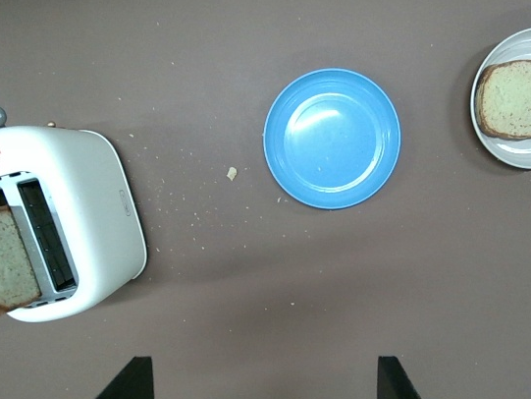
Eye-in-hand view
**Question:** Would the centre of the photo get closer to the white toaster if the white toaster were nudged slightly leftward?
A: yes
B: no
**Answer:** B

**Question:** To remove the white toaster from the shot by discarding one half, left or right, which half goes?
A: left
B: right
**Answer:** A

